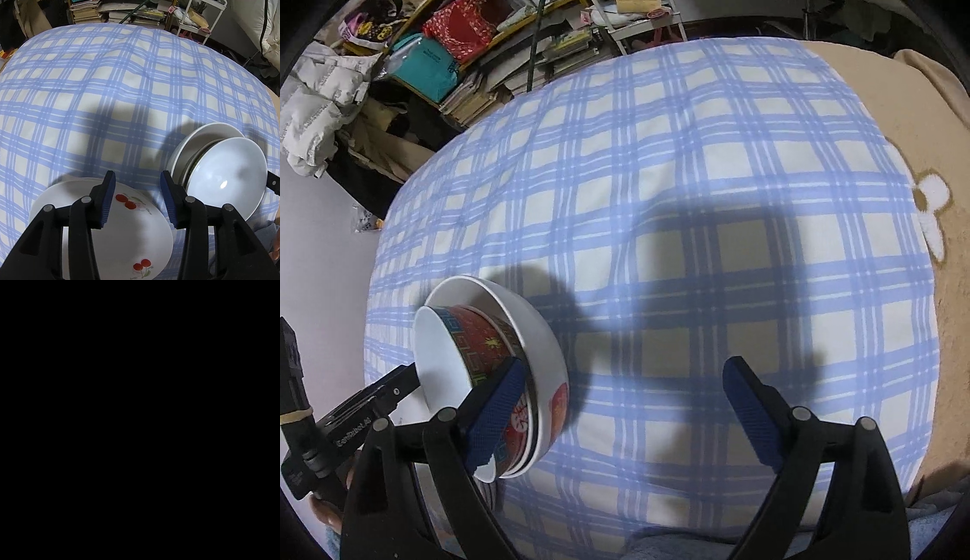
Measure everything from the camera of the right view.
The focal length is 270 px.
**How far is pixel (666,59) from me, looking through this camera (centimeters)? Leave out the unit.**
20.2

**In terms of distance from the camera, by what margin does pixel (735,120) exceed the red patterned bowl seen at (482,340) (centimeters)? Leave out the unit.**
3.5

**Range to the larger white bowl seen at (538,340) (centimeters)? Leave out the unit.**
13.4

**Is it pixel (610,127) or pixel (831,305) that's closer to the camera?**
pixel (831,305)

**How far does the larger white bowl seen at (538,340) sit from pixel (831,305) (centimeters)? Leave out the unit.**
16.2

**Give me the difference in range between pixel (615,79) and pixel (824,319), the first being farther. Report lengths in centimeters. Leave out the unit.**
10.3

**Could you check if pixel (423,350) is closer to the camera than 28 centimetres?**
yes

